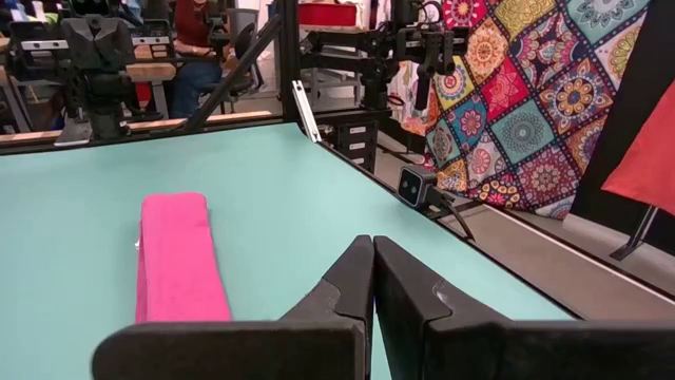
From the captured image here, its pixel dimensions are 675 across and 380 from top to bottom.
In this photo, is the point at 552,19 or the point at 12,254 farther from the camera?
the point at 552,19

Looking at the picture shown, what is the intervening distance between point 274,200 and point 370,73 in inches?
15.29

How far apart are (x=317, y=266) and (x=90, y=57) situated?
0.46m

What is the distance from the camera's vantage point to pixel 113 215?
0.43m

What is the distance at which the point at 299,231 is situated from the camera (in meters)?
0.43

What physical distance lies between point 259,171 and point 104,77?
300 mm

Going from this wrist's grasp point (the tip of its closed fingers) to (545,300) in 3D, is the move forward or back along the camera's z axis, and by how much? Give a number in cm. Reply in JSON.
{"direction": "forward", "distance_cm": 22.6}

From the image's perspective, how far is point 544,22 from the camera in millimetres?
1216

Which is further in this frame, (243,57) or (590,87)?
(590,87)

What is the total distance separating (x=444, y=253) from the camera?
16.01 inches

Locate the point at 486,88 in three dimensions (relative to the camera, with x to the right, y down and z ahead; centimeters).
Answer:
(60.0, -43.4, 139.6)

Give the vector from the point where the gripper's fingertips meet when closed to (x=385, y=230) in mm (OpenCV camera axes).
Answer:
(48, 28, 333)

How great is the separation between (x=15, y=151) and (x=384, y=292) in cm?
74.5

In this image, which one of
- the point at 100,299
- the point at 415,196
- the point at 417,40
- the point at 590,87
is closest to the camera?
the point at 100,299

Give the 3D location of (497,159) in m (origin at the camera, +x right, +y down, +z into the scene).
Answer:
(0.661, -0.144, 1.436)

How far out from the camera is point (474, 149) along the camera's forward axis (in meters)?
1.48

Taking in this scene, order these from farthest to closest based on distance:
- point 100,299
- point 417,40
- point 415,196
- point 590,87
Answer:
point 590,87 > point 417,40 > point 415,196 > point 100,299

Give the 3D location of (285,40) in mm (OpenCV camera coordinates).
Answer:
(-102, -284, 630)

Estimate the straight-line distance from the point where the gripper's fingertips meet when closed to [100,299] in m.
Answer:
0.32

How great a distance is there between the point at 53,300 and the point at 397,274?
1.199ft

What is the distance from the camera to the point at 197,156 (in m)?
0.61

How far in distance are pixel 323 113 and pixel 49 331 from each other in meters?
0.57

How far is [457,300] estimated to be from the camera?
66 millimetres

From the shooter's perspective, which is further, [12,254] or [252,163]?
[252,163]

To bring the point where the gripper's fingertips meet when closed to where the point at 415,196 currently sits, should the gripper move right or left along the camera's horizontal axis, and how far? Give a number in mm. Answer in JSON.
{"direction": "right", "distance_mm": 91}

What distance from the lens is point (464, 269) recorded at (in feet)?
1.25

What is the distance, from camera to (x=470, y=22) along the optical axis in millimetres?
1359
